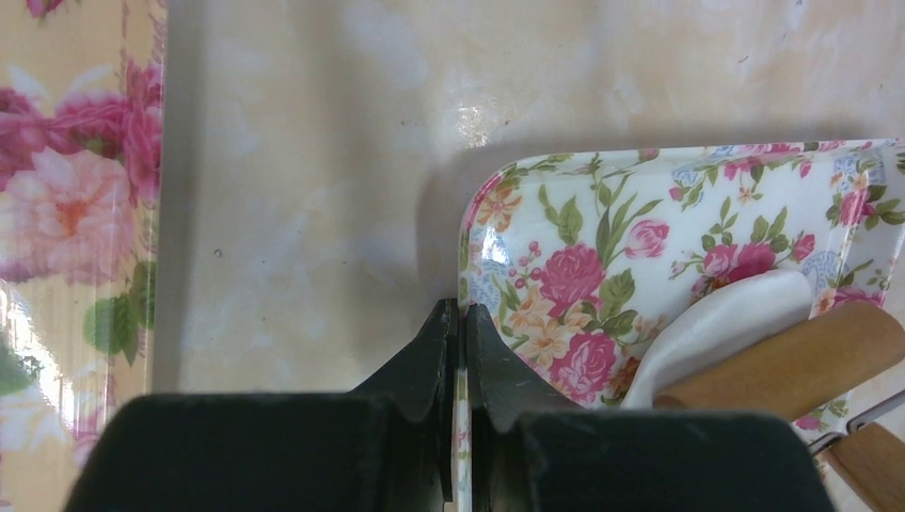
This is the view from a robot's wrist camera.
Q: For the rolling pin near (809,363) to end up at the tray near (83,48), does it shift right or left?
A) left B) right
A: A) left
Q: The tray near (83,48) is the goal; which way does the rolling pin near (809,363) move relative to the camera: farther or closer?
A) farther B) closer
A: B) closer
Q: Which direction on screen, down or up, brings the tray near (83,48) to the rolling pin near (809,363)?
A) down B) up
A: A) down
